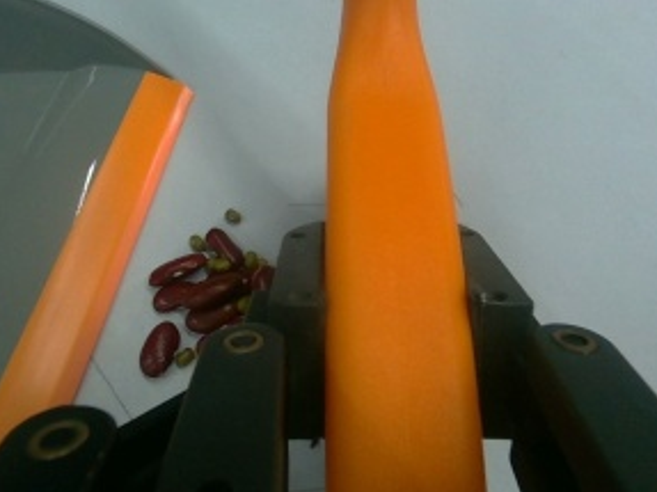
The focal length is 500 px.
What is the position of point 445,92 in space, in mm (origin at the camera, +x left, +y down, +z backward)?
(-45, -59, -188)

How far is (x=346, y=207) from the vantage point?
0.291 feet

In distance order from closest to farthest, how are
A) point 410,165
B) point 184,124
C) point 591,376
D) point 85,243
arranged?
point 591,376
point 410,165
point 85,243
point 184,124

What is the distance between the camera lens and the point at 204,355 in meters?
0.068

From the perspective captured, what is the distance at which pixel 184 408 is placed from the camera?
5.9 cm

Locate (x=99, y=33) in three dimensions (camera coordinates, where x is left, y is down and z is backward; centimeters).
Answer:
(7.7, -7.2, -16.5)

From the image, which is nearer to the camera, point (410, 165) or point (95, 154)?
point (410, 165)

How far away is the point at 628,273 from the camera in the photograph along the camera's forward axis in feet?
0.535

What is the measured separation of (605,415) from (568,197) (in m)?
0.134

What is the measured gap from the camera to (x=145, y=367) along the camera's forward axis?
0.133 meters

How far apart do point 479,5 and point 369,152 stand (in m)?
0.157

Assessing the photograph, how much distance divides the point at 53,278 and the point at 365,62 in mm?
103

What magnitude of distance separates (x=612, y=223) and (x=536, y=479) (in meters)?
0.129

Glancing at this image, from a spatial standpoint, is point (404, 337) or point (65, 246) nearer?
point (404, 337)

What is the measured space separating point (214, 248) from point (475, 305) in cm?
9.0

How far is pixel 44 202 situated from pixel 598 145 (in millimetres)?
193

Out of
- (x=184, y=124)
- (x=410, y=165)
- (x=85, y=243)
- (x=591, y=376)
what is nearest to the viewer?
(x=591, y=376)

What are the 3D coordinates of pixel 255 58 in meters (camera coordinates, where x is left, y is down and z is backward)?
(0.027, -0.070, -0.185)

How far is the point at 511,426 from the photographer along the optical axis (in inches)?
3.09

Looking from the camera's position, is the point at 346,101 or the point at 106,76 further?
the point at 106,76

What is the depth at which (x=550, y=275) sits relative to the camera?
0.160 m

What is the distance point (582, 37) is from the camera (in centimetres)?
21.0

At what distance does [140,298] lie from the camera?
5.64 inches
